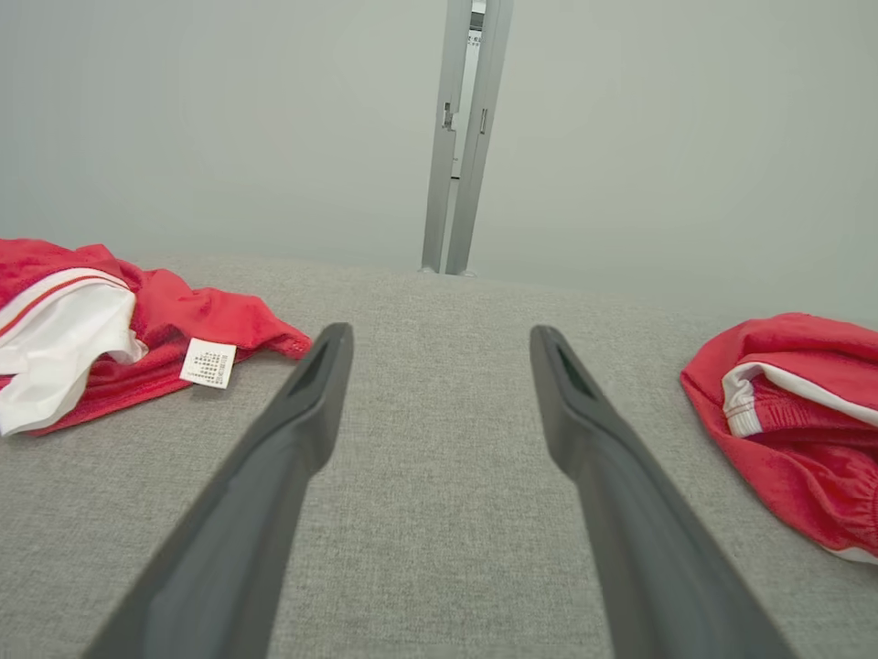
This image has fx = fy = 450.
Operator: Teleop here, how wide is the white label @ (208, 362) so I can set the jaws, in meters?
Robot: roughly 0.027 m
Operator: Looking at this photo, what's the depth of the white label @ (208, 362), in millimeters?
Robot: roughly 265 mm
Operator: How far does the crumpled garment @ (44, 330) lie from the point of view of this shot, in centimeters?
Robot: roughly 26.6 cm
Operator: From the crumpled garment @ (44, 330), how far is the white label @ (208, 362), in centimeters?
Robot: roughly 10.5 cm
